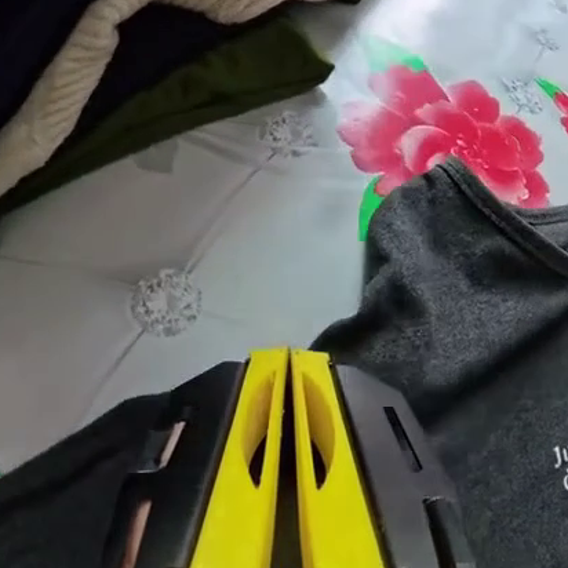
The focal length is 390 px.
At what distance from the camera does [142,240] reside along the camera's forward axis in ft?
0.68

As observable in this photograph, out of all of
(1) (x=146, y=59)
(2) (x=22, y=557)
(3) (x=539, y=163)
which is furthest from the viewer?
(3) (x=539, y=163)

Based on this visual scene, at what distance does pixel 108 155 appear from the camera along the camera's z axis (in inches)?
8.58

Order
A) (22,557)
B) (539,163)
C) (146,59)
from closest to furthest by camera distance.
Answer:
1. (22,557)
2. (146,59)
3. (539,163)

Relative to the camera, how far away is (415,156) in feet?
0.79

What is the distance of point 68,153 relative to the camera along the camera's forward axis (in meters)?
0.20

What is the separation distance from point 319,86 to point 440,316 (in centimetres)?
17.3

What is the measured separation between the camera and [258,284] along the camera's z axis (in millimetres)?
205

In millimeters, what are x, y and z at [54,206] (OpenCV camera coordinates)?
(-137, -51, 212)

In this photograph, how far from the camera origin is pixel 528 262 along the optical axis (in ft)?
0.71

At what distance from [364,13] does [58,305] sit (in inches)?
12.58

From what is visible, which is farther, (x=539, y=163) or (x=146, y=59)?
(x=539, y=163)

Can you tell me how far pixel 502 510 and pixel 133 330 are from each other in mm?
221

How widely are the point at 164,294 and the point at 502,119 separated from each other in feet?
0.90

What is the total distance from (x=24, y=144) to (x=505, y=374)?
284 mm

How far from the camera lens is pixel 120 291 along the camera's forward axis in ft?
0.65

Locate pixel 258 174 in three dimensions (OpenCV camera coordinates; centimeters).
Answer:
(-1.5, -6.5, 22.7)

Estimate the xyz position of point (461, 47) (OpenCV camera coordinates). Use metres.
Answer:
(0.148, -0.211, 0.288)

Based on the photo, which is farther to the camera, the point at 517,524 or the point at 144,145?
the point at 144,145

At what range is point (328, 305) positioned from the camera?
0.20 m

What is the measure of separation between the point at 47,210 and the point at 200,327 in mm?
122

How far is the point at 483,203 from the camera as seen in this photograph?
220mm

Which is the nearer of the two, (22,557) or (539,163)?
(22,557)
